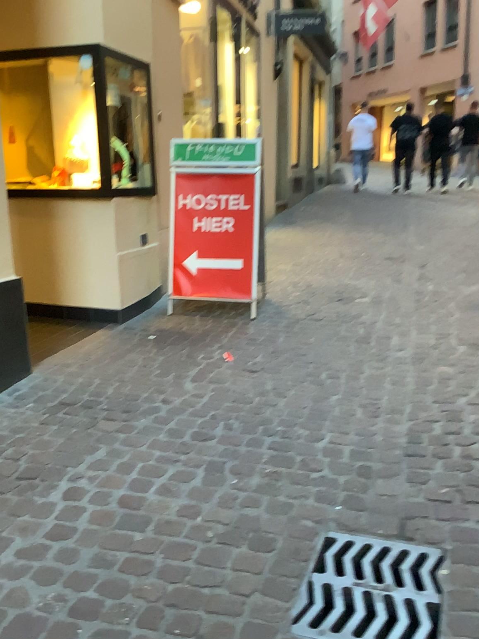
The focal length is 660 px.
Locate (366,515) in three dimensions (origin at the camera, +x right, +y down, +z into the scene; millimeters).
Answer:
(414, 640, 2151)

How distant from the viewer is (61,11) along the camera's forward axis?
406cm

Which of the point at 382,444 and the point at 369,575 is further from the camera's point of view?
the point at 382,444

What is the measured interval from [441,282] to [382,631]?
369 cm

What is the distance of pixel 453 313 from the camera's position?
4.22 metres

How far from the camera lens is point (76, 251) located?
172 inches

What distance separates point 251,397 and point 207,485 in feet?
2.57

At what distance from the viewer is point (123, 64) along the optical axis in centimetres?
409

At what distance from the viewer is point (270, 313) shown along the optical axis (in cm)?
439

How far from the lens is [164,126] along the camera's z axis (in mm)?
4659

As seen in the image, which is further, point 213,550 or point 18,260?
point 18,260

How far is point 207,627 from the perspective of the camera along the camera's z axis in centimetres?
164

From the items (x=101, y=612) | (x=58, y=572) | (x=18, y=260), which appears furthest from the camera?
(x=18, y=260)

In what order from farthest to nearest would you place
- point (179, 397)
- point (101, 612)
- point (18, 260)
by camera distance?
point (18, 260) > point (179, 397) > point (101, 612)

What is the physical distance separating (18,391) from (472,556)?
2.13 metres

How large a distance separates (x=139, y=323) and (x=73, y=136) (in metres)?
1.30

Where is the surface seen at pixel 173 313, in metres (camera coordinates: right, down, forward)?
(-0.44, -0.04, 4.44)

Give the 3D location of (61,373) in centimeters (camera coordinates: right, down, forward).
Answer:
(-91, 27, 338)

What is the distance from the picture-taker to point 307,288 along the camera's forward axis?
4.96m

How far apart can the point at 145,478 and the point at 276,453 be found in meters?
0.51

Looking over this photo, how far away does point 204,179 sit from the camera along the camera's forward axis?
4517 mm

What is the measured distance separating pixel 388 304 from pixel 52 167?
2454 mm

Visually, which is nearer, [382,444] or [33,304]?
[382,444]
